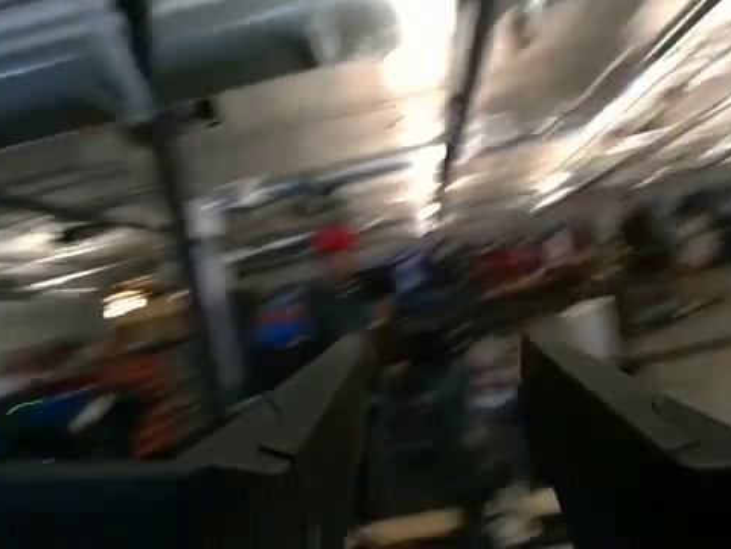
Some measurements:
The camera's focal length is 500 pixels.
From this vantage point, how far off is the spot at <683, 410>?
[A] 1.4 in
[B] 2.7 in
[B] 2.7 in

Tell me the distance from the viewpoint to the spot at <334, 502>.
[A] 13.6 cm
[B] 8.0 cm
[B] 8.0 cm

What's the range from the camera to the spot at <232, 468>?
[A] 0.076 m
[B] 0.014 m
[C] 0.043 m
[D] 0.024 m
[C] 0.043 m

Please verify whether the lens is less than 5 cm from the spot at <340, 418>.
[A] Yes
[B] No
[B] No

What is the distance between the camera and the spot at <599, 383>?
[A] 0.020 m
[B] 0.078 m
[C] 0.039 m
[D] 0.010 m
[B] 0.078 m

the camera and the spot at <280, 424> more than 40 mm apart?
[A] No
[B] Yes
[B] Yes

